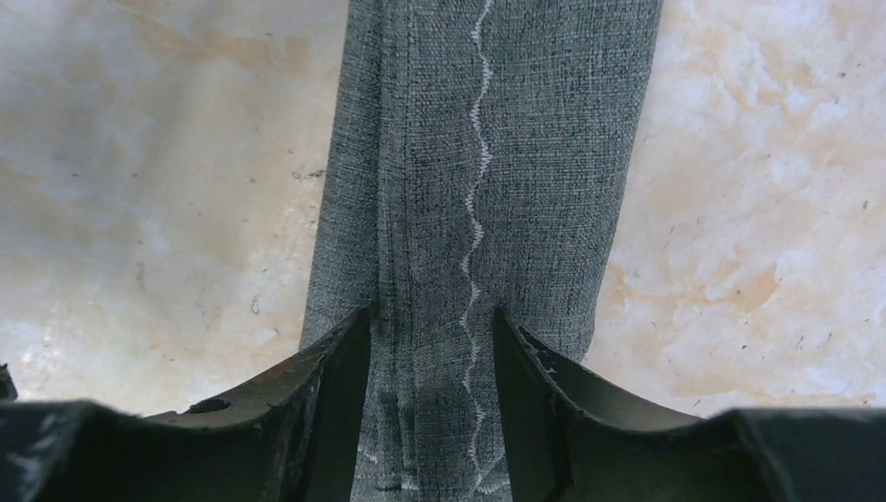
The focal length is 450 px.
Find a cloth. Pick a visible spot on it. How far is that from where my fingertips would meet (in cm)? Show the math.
Where the fingertips would meet: pixel (431, 316), depth ≈ 14.9 cm
Cloth: pixel (493, 86), depth ≈ 12.5 cm
Ahead = object depth - fingertip depth = 12.5 - 14.9 = -2.4 cm
Right of the fingertips ≈ 1.8 cm
Down from the fingertips ≈ -6.7 cm
Total distance = √(ahead² + right² + down²) = √((-2.4)² + 1.8² + (-6.7)²) = 7.3 cm
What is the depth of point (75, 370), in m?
0.163
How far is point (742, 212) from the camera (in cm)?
15.9
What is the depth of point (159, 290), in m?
0.155
